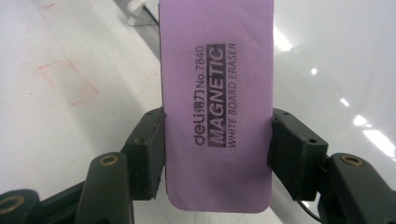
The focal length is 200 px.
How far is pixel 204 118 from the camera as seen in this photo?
3.39 inches

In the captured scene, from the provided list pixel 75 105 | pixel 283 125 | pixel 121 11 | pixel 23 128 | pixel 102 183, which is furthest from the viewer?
pixel 121 11

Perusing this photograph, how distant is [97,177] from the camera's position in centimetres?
5.6

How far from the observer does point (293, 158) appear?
73 millimetres

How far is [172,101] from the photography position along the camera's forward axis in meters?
0.09

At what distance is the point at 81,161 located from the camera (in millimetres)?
141

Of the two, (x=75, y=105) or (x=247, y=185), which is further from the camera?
(x=75, y=105)

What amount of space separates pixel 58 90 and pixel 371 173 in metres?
0.20

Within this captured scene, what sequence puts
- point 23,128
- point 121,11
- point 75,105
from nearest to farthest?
1. point 23,128
2. point 75,105
3. point 121,11

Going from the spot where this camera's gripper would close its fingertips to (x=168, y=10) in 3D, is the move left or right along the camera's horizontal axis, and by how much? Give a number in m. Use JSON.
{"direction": "left", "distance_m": 0.021}

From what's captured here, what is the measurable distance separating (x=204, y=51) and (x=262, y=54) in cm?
2.4

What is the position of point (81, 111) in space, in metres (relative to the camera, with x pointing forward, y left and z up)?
(0.160, 0.091, 0.001)

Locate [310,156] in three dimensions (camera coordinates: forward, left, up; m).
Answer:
(0.068, -0.038, -0.015)

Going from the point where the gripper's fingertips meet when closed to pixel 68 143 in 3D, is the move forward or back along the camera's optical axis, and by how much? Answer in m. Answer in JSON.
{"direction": "forward", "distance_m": 0.032}

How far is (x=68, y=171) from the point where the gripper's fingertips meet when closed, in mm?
103

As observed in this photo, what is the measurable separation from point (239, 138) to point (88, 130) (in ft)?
0.40

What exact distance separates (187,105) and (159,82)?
0.416ft

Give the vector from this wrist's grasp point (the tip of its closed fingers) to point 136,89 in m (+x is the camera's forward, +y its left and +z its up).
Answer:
(0.079, 0.066, 0.030)

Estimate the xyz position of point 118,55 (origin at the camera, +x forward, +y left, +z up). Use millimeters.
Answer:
(203, 79, 57)

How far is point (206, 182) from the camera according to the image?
0.09 metres

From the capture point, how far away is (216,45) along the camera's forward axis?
0.08 metres

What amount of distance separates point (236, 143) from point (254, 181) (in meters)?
0.02

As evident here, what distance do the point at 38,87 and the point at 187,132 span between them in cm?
14.0

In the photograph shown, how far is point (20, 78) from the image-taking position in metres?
0.15

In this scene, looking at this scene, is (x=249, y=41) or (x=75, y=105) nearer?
(x=249, y=41)

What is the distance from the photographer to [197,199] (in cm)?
9.5

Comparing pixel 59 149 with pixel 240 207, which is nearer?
pixel 240 207
